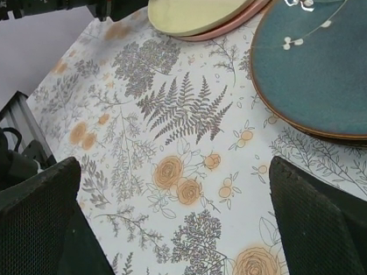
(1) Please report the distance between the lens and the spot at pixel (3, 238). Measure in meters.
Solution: Somewhere near 0.085 m.
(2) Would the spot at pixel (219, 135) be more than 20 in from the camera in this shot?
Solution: No
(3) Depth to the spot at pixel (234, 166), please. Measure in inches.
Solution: Looks like 13.3 in.
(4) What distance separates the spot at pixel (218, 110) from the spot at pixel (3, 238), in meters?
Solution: I get 0.316 m.
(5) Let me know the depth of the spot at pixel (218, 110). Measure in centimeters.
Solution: The spot at pixel (218, 110) sits about 38.5 cm away.
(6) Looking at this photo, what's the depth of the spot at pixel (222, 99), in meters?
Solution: Somewhere near 0.389 m.
